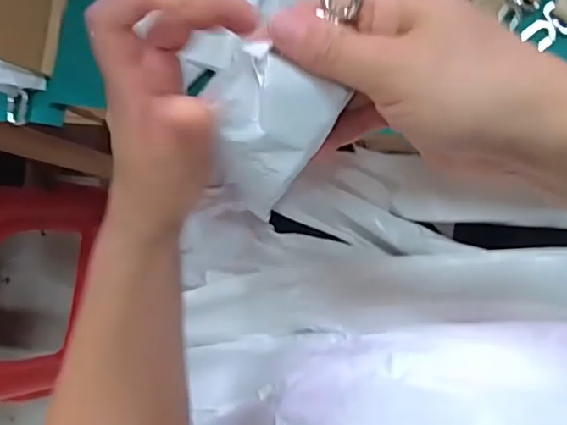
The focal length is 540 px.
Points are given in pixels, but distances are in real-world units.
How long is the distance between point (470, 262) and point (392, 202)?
87mm

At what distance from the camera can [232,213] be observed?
23.07 inches

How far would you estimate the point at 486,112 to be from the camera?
0.170 metres

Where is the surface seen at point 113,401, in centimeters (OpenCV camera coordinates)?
(-9.2, 10.1, 32.0)

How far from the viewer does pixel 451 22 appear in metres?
0.175

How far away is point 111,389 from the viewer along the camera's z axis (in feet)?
1.042

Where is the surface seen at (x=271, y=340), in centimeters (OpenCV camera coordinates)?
(-0.8, 10.6, 47.9)

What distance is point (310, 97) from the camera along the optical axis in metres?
0.207

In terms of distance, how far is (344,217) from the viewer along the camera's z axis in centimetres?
51.6

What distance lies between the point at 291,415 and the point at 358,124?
0.793 feet

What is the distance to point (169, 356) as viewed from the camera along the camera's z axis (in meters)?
0.332

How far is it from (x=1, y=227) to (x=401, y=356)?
27.18 inches

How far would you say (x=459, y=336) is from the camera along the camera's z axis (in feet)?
1.278

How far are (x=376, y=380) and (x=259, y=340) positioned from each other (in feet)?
0.478

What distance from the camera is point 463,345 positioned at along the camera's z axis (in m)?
0.376

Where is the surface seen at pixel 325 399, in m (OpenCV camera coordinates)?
(0.030, 0.123, 0.383)
